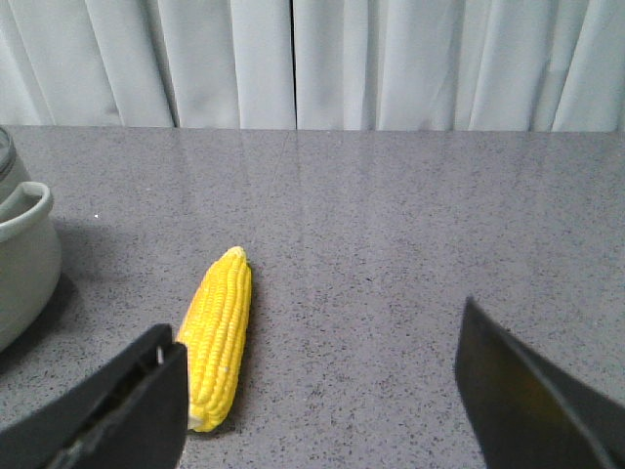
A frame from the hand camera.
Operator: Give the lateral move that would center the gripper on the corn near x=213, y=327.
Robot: My estimate is 7.4 centimetres left.
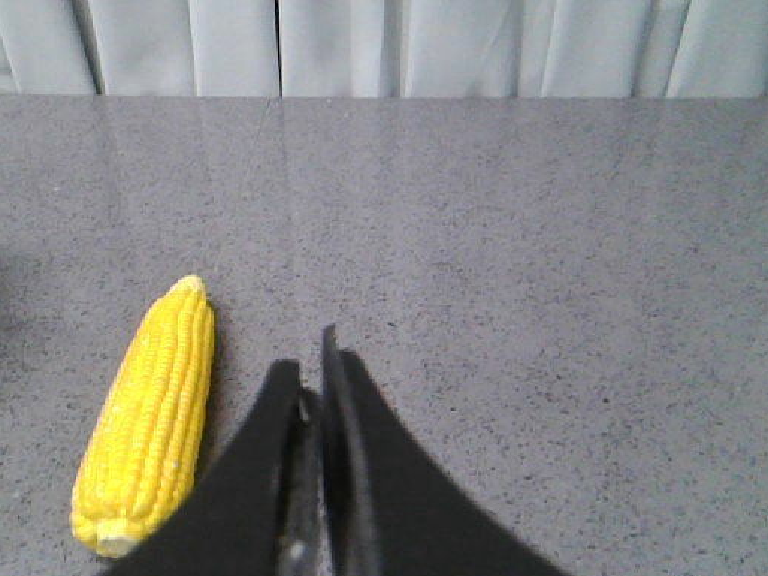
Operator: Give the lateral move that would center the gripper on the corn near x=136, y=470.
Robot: My estimate is 7.6 centimetres left.
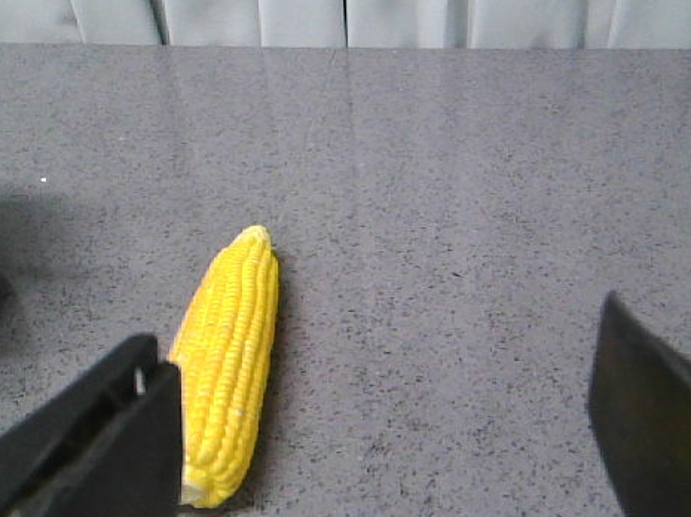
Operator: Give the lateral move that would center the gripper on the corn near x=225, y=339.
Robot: My estimate is 7.3 centimetres left.
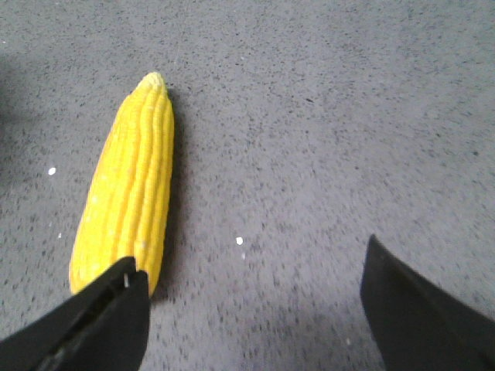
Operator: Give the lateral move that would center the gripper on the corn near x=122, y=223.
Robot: My estimate is 7.4 centimetres left.
